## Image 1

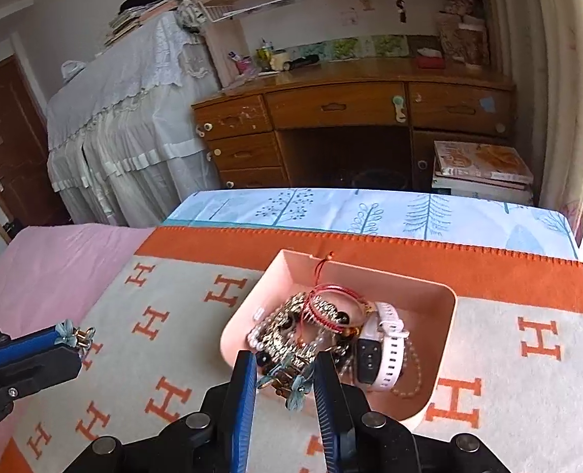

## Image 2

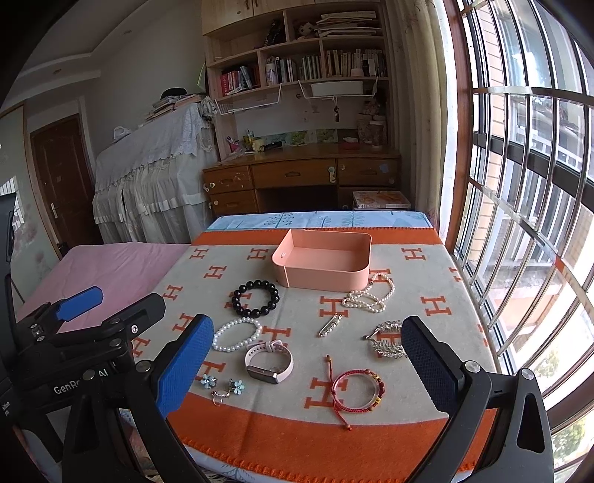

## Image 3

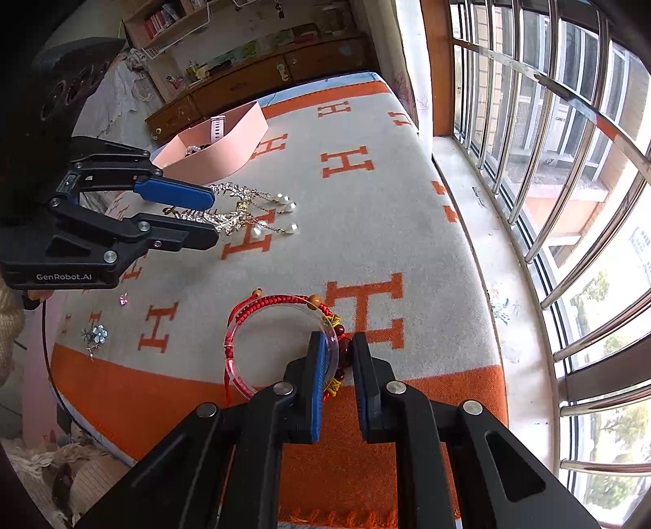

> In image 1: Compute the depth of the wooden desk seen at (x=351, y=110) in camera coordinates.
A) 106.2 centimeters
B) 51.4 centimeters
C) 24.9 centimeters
A
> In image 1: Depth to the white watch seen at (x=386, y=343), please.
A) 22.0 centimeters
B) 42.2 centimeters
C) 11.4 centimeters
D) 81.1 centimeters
A
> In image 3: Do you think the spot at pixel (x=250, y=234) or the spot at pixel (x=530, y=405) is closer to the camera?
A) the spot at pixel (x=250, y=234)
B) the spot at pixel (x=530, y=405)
A
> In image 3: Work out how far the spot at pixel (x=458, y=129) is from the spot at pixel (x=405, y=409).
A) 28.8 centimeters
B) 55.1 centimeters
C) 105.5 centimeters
C
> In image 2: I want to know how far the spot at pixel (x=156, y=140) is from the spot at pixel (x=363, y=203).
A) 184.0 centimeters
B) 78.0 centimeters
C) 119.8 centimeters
A
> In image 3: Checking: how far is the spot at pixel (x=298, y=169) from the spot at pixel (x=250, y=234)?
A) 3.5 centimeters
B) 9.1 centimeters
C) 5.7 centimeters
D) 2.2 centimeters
B
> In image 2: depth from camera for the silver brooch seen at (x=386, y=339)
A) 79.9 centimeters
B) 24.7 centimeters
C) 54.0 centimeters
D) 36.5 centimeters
D
